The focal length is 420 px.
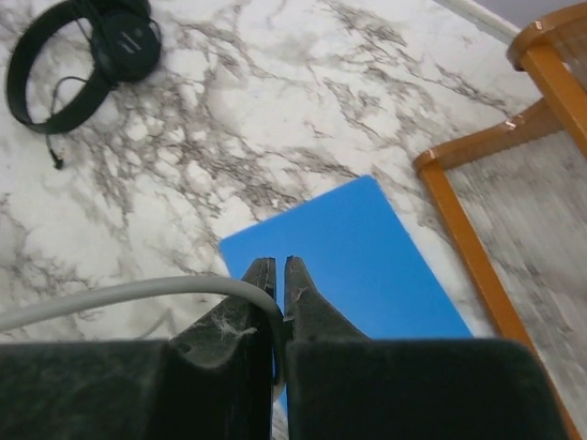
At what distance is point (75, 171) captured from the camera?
437 millimetres

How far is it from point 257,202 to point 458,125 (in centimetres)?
21.9

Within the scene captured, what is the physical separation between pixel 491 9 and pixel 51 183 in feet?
1.70

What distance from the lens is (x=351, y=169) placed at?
0.41 m

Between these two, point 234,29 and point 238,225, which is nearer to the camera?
point 238,225

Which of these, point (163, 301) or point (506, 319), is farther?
point (163, 301)

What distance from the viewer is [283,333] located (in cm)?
8.3

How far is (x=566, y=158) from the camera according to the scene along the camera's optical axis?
398 millimetres

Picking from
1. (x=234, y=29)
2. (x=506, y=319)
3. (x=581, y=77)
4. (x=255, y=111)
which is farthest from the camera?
(x=234, y=29)

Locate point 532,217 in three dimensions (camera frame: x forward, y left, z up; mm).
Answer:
(381, -221, 2)

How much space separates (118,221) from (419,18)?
397 millimetres

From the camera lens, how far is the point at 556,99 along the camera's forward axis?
24.4cm

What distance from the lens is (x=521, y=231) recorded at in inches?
14.86

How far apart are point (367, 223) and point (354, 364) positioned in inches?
14.19

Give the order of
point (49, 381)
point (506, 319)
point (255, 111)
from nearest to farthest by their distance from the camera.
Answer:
point (49, 381), point (506, 319), point (255, 111)

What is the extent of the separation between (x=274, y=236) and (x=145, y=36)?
26.1cm

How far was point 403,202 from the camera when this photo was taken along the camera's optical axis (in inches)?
15.66

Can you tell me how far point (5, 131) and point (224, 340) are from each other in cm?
50.5

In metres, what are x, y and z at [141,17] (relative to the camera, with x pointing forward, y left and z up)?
(0.451, 0.165, 0.220)

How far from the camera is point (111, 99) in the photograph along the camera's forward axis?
1.524 ft

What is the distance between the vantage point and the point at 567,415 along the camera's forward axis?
0.32m

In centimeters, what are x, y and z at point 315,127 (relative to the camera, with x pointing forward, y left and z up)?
(43.3, -2.3, 9.5)

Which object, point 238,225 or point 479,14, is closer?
point 238,225
